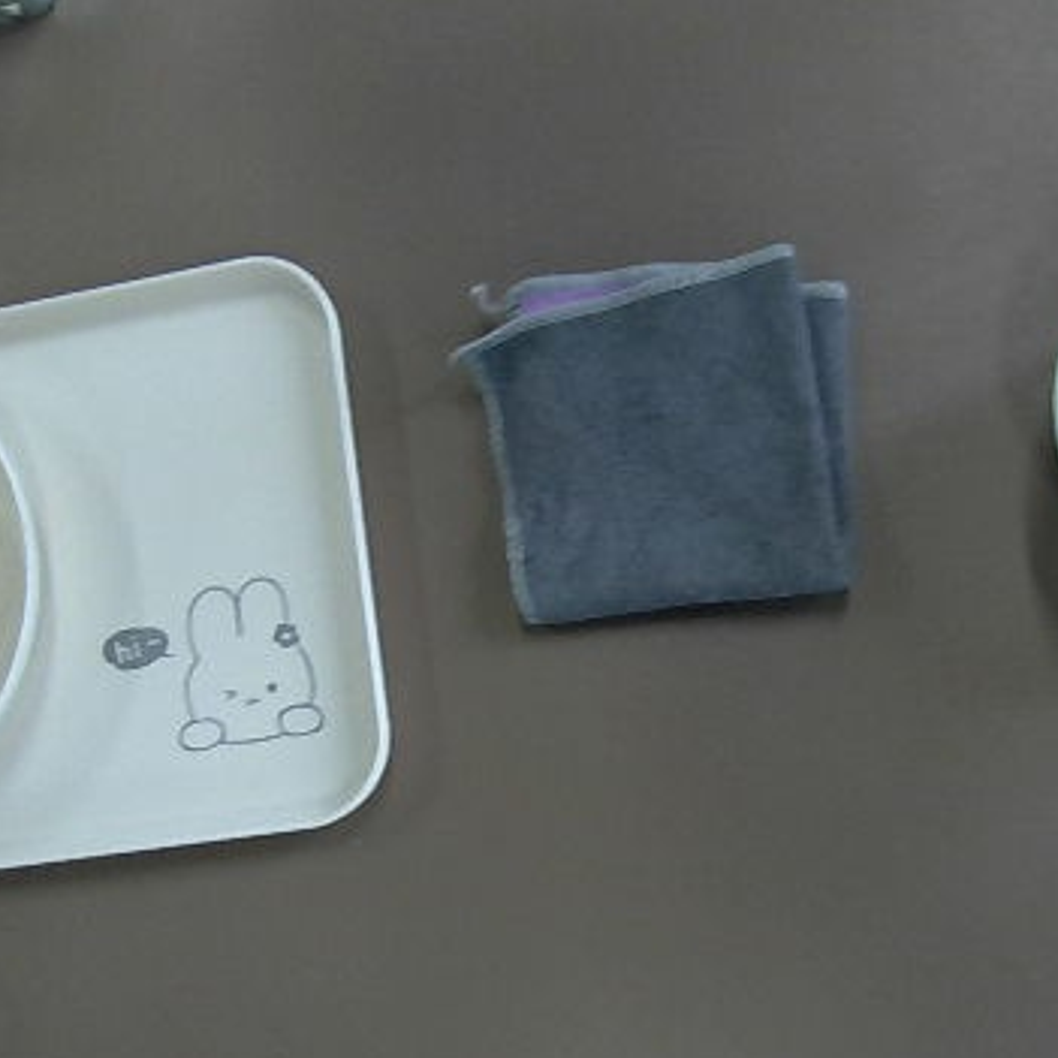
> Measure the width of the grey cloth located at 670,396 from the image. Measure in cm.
approximately 13.1 centimetres
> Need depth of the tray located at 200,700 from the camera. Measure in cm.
approximately 54.1 centimetres
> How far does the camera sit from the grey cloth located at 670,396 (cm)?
approximately 50.7 centimetres
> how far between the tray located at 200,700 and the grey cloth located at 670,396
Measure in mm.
approximately 217 millimetres
